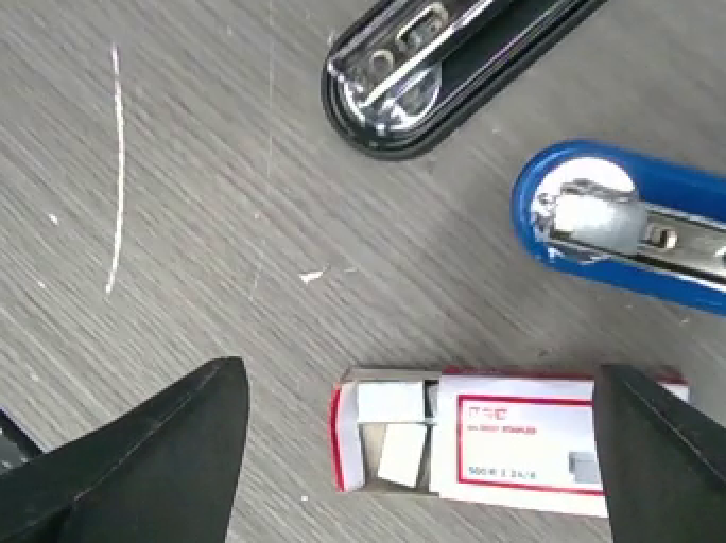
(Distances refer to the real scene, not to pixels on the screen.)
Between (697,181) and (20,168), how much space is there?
0.711 ft

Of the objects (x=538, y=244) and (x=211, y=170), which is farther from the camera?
(x=211, y=170)

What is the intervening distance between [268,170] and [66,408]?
0.111 m

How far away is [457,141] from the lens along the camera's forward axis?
24.1cm

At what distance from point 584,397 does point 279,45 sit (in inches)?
5.42

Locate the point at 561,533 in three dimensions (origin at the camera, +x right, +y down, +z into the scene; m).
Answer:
(0.059, 0.078, 0.243)

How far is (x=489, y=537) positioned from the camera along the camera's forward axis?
0.251 meters

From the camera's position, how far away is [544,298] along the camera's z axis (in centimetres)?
23.8

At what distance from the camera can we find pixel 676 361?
0.228m

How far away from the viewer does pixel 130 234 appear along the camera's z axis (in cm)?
27.9

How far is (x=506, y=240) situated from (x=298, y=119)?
7.3 cm

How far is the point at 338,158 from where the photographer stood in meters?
0.253

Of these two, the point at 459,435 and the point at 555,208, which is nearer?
the point at 555,208

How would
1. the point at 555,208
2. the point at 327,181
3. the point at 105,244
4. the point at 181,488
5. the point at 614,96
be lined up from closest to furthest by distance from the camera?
the point at 181,488
the point at 555,208
the point at 614,96
the point at 327,181
the point at 105,244

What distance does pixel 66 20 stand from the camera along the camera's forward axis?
0.278m

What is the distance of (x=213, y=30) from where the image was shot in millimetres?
262

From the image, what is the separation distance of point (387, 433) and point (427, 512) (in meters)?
0.030

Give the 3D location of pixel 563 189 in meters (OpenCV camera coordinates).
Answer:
(0.051, -0.021, 0.207)

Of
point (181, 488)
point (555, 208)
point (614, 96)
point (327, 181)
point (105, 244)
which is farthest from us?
point (105, 244)

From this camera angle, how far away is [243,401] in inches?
6.15

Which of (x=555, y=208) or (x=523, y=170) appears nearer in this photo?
(x=555, y=208)

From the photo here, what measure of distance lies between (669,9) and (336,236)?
0.115m

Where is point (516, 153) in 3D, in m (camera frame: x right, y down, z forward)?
(0.044, -0.034, 0.236)
